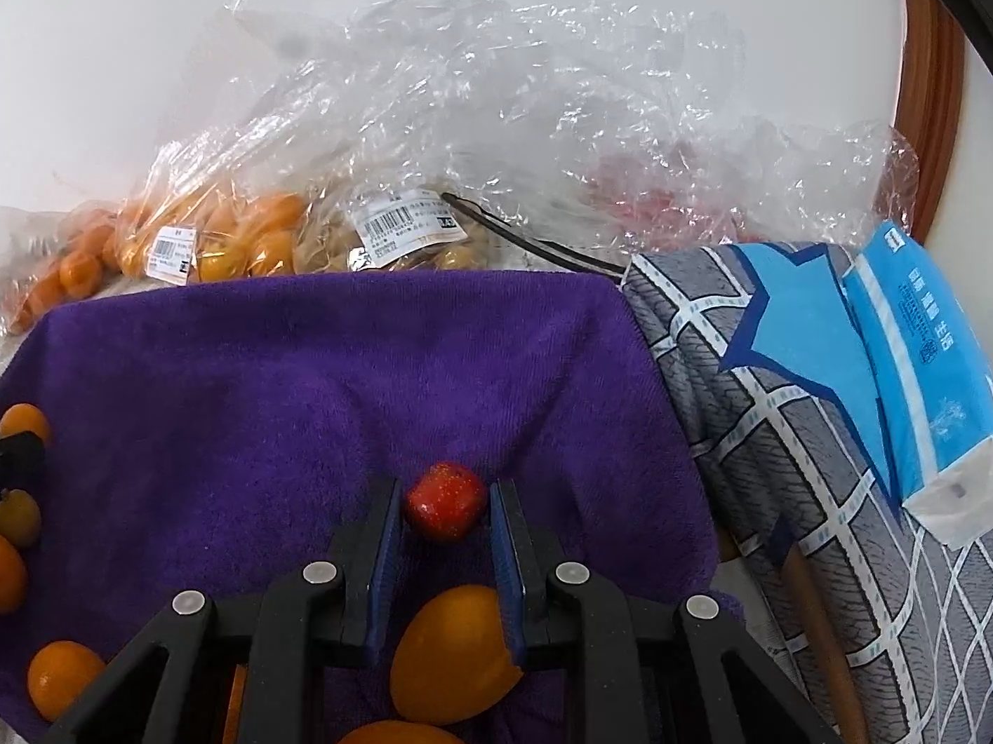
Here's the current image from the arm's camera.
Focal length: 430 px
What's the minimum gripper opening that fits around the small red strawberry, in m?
0.022 meters
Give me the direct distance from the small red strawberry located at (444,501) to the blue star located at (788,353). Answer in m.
0.135 meters
